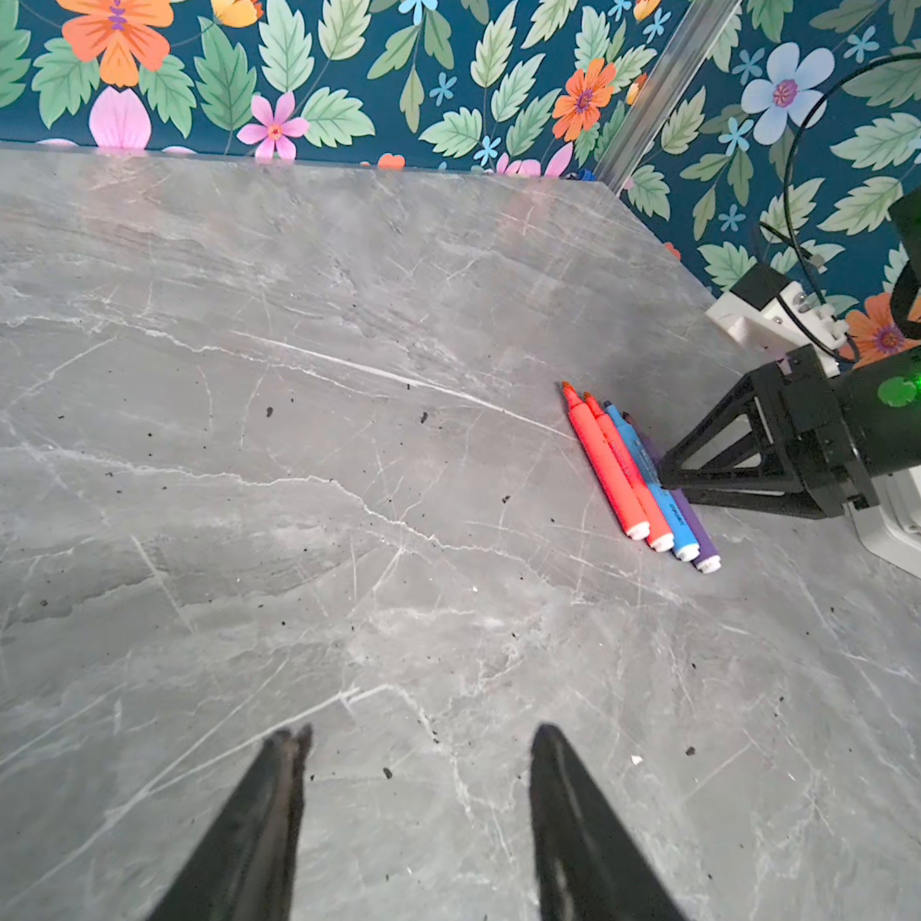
Q: To slip past the red pen near [629, 512] without contact, should the gripper travel along the right or left part of the frame?
(1) right (2) left
A: 2
Q: Which half, bottom or top, does the blue pen near [685, 551] occupy after the frame is given a three-quarter turn clockwise?
(1) bottom (2) top
A: 2
